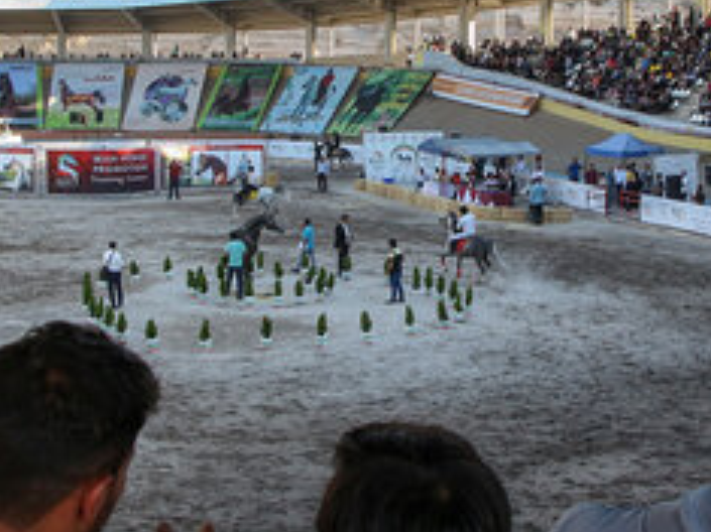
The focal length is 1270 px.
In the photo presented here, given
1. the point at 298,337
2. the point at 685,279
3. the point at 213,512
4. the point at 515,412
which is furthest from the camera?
the point at 685,279

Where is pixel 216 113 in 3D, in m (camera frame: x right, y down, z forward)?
(-6.56, -7.27, 60.34)

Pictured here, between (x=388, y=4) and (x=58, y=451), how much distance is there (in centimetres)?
6602

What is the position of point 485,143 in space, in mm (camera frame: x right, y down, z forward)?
(3881, -3659, 37579)

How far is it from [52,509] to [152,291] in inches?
838

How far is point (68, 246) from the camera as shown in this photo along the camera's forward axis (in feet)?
95.7

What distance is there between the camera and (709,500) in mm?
2640

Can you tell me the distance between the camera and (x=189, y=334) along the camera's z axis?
20.0m

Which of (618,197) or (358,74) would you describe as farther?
(358,74)

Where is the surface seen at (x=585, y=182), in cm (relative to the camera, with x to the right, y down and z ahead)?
(693, -251, 3793)

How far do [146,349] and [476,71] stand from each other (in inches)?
1554

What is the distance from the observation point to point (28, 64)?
196 feet

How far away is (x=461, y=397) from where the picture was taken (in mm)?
16033

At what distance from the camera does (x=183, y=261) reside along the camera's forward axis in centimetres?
2681

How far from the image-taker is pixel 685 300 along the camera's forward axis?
73.0ft

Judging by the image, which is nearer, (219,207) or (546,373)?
(546,373)

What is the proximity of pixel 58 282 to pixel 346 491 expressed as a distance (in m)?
23.0

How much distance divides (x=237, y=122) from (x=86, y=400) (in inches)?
2284

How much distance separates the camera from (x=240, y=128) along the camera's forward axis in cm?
5929

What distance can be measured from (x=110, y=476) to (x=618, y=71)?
48800mm

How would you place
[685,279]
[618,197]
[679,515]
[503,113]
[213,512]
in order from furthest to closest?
[503,113], [618,197], [685,279], [213,512], [679,515]

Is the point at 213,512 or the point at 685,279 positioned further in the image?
the point at 685,279

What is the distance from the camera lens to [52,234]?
31.3 m
